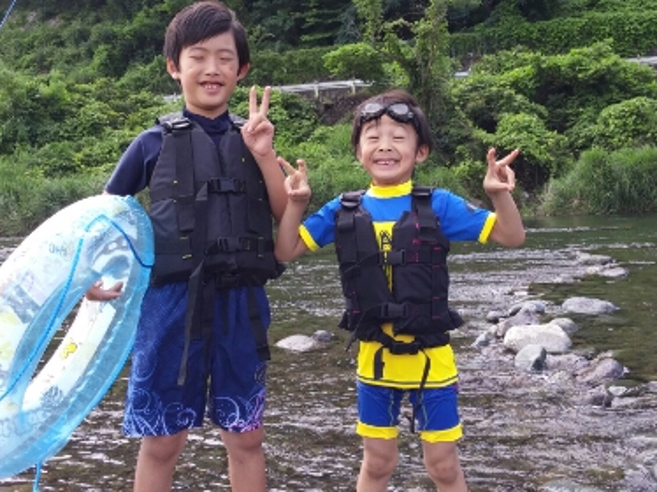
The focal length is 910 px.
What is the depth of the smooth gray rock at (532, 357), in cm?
624.2
